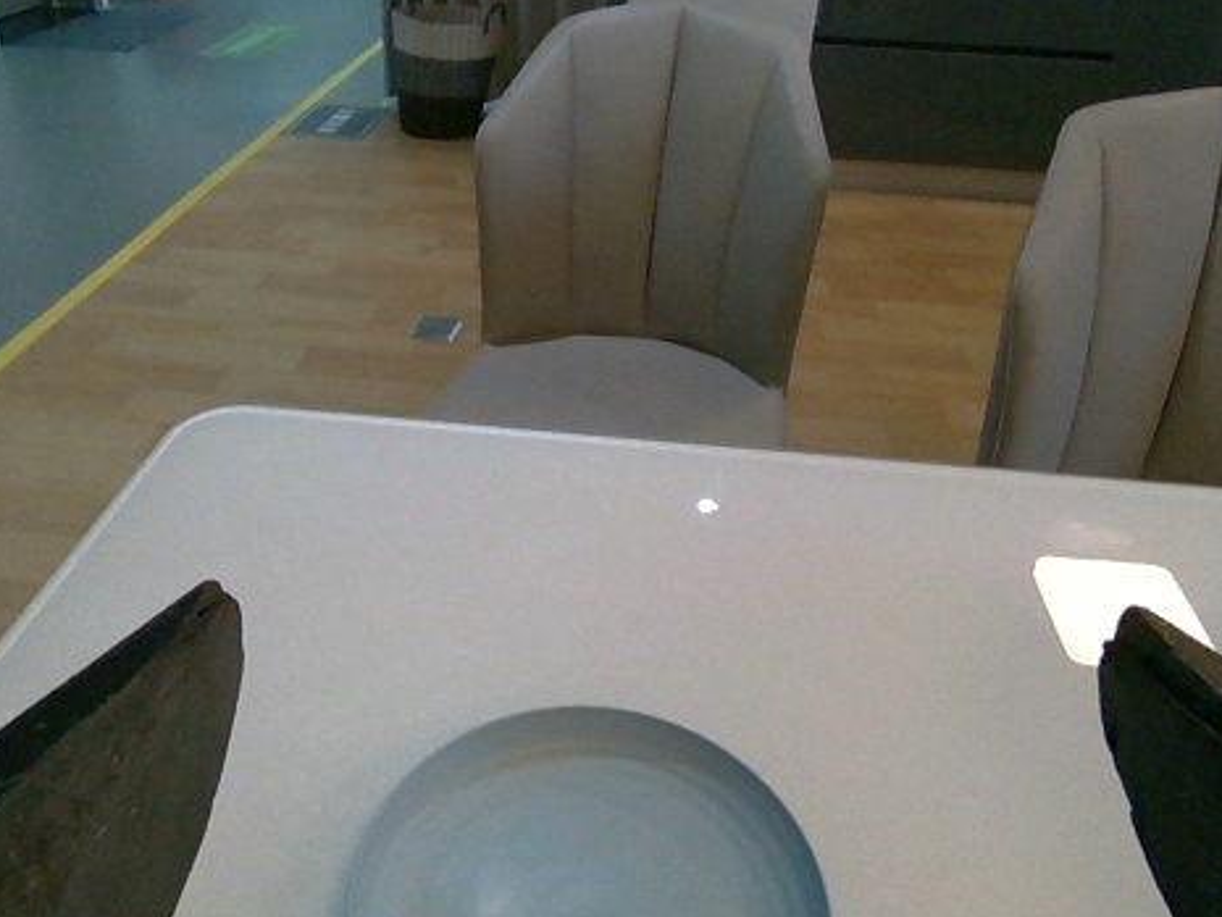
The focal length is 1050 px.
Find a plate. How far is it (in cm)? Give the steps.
Position in the image: (582, 865)
Opposite edges: (356, 865), (815, 865)
Apparent size = 815 - 356 = 459 px
Physical size ≈ 20.2 cm
Distance = focal length · physical size / apparent size = 1050 · 20.2 / 459 = 46.2 cm
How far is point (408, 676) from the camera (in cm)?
58.3
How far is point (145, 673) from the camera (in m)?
0.083
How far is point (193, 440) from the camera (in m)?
0.797
